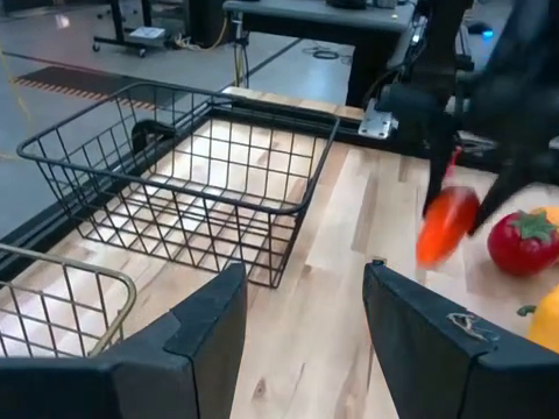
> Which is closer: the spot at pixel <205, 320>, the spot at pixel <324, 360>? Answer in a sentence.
Pretty sure it's the spot at pixel <205, 320>.
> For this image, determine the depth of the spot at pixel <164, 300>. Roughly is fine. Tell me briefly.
0.37 m, roughly.
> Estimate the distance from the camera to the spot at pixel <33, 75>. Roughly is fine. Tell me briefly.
About 3.34 m.
